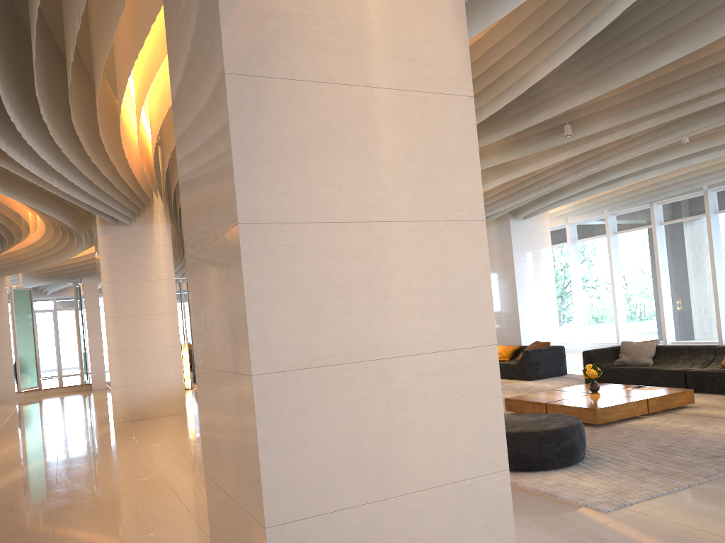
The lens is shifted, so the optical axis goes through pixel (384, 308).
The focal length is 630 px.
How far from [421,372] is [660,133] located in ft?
23.9

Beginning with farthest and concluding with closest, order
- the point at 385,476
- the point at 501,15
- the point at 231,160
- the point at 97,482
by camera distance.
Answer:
the point at 97,482 → the point at 501,15 → the point at 385,476 → the point at 231,160

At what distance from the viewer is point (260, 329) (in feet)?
8.51

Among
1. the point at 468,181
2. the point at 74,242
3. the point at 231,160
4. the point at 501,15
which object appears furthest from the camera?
the point at 74,242

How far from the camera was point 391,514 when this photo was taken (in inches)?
111

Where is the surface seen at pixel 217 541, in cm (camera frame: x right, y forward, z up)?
(-92, 346, -129)

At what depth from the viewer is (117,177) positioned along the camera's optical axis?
9.55 meters

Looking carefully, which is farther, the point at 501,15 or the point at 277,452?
the point at 501,15

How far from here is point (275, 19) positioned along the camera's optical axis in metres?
2.70

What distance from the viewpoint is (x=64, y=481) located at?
670 centimetres

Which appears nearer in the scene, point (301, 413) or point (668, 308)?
point (301, 413)

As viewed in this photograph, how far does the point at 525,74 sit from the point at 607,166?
4604 mm

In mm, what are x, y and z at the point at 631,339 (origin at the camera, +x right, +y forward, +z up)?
(6158, 15658, -800)

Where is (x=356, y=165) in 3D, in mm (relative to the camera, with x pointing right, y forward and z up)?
(-125, 2834, 641)

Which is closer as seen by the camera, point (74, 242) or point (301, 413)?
point (301, 413)

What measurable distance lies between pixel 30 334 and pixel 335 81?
20.3 meters

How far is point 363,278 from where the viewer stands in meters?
2.82

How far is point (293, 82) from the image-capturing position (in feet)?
8.91

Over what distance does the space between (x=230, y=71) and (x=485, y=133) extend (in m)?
5.78

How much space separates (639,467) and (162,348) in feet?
29.1

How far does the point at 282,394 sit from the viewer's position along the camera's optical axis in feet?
8.59

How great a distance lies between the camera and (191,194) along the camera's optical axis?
3.38 m

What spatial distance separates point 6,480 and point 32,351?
1454 centimetres
